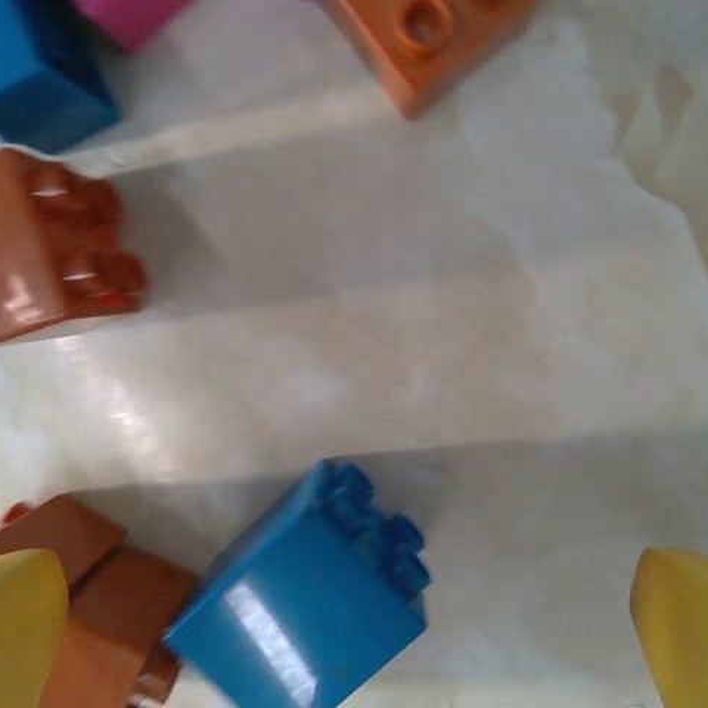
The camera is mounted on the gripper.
1. The blue lego seen at (309, 604) closer than 4 cm to the fingertips? True or false?
true
2. How much should the hand move in the plane at right angles to the fingers to point right at the magenta pink lego seen at (132, 22)? (Unit: centimeters)
left: 4.4 cm / up: 8.3 cm
3. In the approach direction, what's the distance between the fingertips and the magenta pink lego seen at (132, 22)? (Unit: centimeters)
6.6 cm
